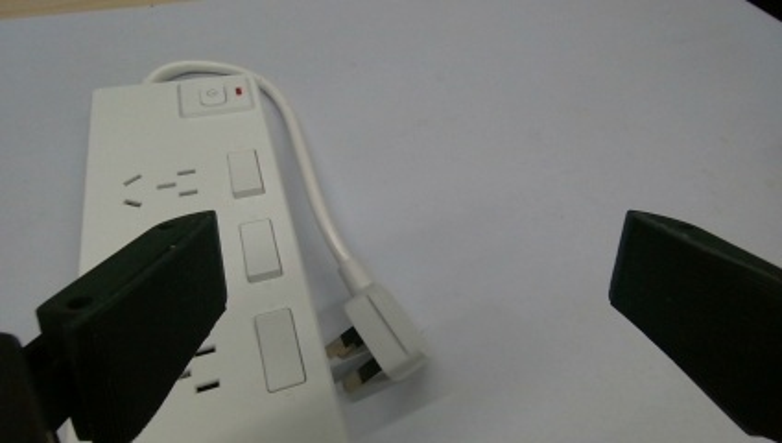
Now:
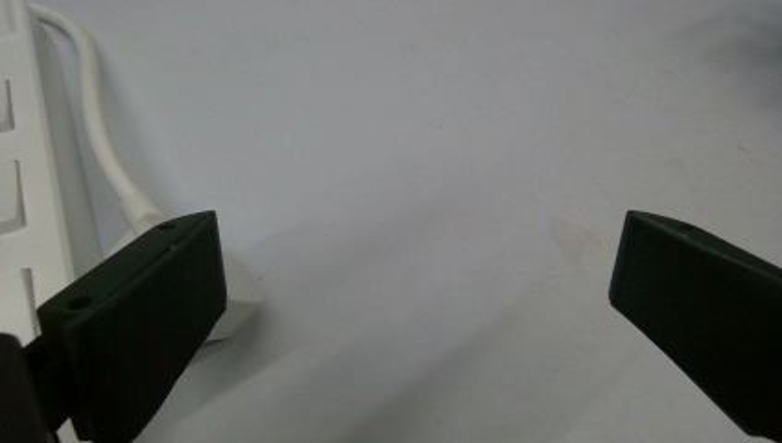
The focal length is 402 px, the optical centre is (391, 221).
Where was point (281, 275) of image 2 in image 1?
[439, 332]
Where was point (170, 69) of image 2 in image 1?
[347, 138]
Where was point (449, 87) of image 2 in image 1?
[569, 182]
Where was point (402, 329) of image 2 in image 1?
[530, 393]
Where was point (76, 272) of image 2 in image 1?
[318, 315]
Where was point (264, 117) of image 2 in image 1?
[421, 191]
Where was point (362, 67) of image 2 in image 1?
[497, 154]
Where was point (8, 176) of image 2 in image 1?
[267, 232]
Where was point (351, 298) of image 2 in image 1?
[491, 360]
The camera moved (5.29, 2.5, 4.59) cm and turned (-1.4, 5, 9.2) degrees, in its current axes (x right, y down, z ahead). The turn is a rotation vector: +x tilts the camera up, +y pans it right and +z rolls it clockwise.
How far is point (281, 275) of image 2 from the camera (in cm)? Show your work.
Match in image 1: (439, 332)
Lens distortion: small
Without the rotation = (439, 332) rotated by (1.4, -5, -9.2) degrees = (420, 314)
Shift in x = 420 - 281 = 139 px
Pixels from centre = 420 - 391 = 29 px
Depth = (focal length × move right - pixels from centre × move ahead) / shift = (402 × 5.29 - 29 × 4.59) / 139 = (2126.58 - 133.11) / 139 = 1993.47 / 139 = 14.3 cm
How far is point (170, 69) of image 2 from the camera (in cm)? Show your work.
Match in image 1: (347, 138)
Lens distortion: small
Without the rotation = (347, 138) rotated by (1.4, -5, -9.2) degrees = (297, 138)
Shift in x = 297 - 170 = 127 px
Pixels from centre = 297 - 391 = -94 px
Depth = (focal length × move right - pixels from centre × move ahead) / shift = (402 × 5.29 - (-94) × 4.59) / 127 = (2126.58 - (-431.46)) / 127 = 2558.04 / 127 = 20.1 cm
